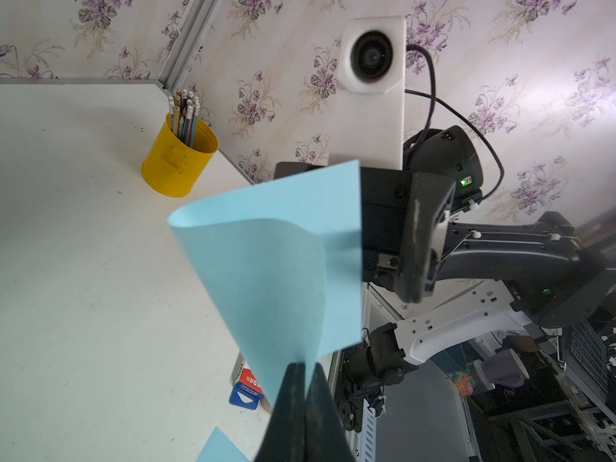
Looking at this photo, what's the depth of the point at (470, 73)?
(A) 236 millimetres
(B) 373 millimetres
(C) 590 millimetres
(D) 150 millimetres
C

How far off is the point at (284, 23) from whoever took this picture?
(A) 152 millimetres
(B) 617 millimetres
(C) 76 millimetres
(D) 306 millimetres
B

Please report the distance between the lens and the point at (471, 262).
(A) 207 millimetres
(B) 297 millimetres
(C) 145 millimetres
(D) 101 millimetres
B

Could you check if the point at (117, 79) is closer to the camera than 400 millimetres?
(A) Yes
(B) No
B

